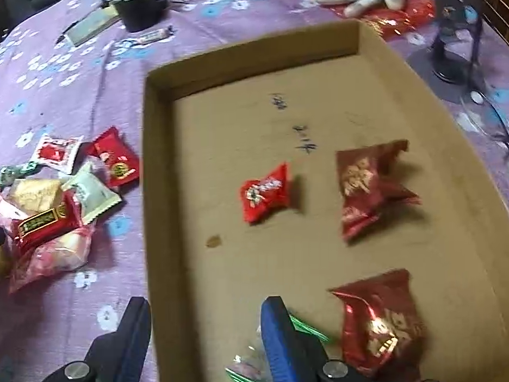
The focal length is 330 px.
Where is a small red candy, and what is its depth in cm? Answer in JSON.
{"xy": [265, 193], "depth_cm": 20.5}
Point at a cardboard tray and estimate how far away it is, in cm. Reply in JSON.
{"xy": [154, 188], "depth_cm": 22.3}
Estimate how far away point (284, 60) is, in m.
0.28
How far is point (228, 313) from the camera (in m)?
0.19
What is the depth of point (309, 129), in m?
0.24
